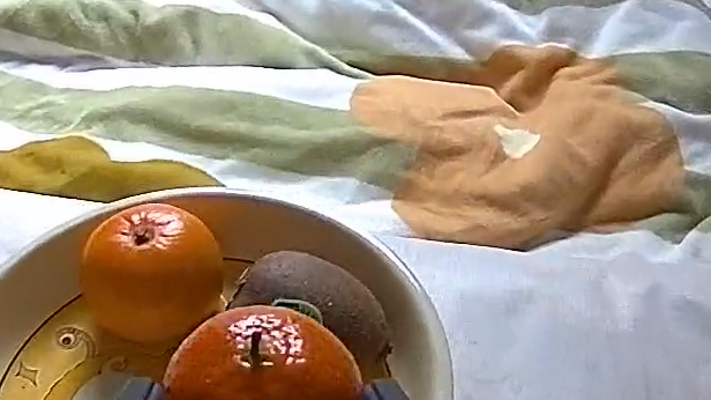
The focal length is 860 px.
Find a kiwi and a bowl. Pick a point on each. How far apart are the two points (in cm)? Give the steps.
Kiwi: at (343, 301), depth ≈ 31.0 cm
Bowl: at (22, 363), depth ≈ 35.0 cm
Difference across the image ≈ 13.4 cm
Depth difference = 35.0 - 31.0 = 4.0 cm
Straight-line distance = sqrt(difference across the image^2 + depth difference^2) = sqrt(13.4^2 + 4.0^2) = 14.0 cm
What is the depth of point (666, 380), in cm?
31.4
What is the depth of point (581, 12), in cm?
76.6
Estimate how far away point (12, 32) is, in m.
0.88
